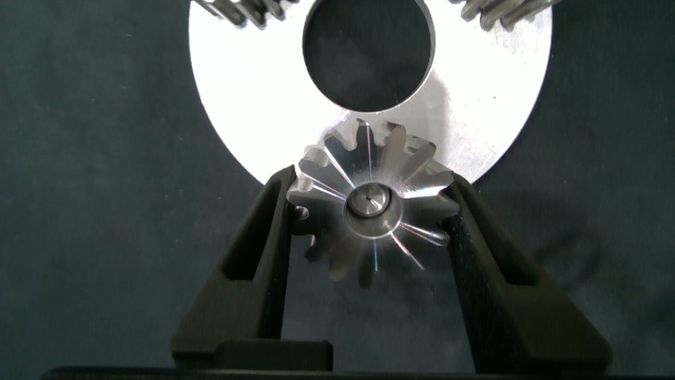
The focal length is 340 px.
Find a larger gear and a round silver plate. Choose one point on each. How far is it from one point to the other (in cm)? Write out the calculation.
Larger gear: pixel (373, 205), depth ≈ 10.4 cm
Round silver plate: pixel (465, 111), depth ≈ 13.2 cm
Difference in the image plane ≈ 5.2 cm
Depth difference = 13.2 - 10.4 = 2.8 cm
Total distance = sqrt(difference in the image plane^2 + depth difference^2) = sqrt(5.2^2 + 2.8^2) = 5.9 cm
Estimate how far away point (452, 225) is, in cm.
10.4
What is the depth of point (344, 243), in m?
0.101
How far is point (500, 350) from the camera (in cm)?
7.4
